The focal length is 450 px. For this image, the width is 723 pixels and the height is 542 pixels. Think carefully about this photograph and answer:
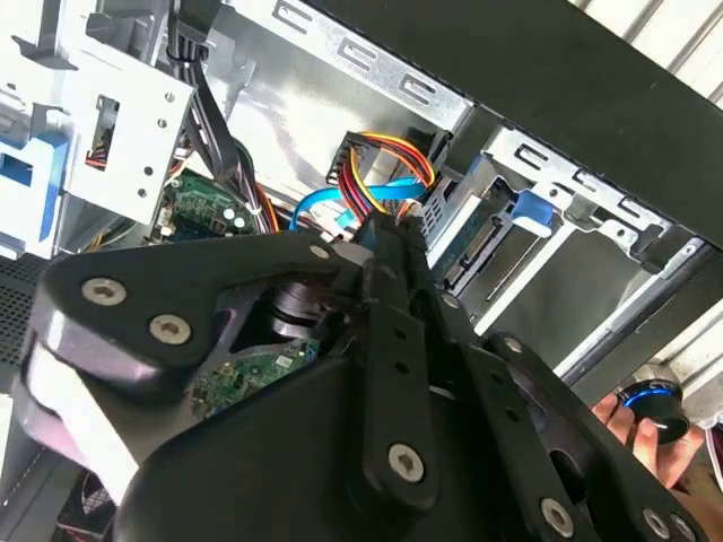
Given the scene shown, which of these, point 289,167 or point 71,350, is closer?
point 71,350

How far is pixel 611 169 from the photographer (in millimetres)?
152

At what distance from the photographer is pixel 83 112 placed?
15.7cm

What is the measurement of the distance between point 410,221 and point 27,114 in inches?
5.49

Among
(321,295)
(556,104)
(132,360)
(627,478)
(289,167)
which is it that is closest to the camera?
(132,360)

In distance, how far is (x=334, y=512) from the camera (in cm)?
5.9

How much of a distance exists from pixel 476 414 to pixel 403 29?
110 millimetres

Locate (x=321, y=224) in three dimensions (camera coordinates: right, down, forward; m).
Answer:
(-0.024, -0.028, 0.285)

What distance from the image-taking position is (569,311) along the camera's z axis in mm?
251

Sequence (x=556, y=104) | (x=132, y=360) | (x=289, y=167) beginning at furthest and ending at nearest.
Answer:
(x=289, y=167) > (x=556, y=104) > (x=132, y=360)

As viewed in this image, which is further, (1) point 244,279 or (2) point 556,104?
(2) point 556,104

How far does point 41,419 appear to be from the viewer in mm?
74

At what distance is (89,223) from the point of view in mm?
212

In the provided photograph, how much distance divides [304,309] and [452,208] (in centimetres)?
11.6

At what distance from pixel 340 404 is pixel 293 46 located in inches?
10.85

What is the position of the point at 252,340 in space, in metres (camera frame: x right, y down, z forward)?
(-0.024, 0.016, 0.102)

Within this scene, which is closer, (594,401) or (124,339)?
(124,339)

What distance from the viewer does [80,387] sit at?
6.4cm

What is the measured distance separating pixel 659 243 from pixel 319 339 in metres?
0.146

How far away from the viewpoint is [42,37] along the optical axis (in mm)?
145

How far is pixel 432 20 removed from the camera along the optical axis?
5.15 inches

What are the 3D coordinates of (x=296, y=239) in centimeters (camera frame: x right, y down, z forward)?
(-1.6, -0.7, 11.3)

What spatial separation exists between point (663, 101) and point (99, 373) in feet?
0.553
